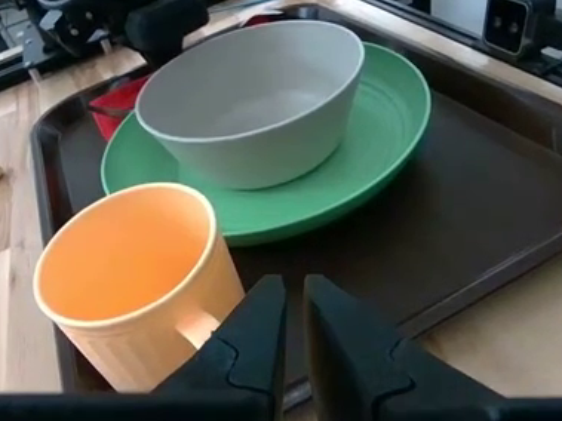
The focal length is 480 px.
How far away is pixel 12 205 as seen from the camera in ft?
1.443

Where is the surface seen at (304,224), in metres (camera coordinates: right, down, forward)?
(0.014, 0.009, 0.290)

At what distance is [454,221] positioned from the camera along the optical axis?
1.001ft

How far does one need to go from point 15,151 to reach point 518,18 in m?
0.509

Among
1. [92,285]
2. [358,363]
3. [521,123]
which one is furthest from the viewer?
[521,123]

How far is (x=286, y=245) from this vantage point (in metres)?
0.320

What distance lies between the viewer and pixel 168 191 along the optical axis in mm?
240

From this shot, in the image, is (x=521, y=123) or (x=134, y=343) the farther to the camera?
(x=521, y=123)

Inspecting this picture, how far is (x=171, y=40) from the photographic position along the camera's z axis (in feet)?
1.288

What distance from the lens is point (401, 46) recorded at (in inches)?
18.43

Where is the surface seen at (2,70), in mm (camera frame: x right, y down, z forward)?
(-407, -204, 677)

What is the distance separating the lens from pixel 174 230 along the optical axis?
251 millimetres

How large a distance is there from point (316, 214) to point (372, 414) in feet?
0.719

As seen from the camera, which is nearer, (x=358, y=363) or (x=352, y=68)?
(x=358, y=363)

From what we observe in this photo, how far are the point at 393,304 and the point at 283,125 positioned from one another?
12.4 centimetres

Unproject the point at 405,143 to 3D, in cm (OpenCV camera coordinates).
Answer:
(8.7, -4.7, 34.3)

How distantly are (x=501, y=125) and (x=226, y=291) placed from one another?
10.05 inches

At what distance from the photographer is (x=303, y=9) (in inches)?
22.99

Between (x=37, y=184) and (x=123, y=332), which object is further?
(x=37, y=184)

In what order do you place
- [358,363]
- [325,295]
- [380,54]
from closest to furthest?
[358,363], [325,295], [380,54]

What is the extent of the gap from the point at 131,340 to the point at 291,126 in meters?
0.165

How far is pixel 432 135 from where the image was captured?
373 mm

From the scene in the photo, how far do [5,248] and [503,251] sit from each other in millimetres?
378
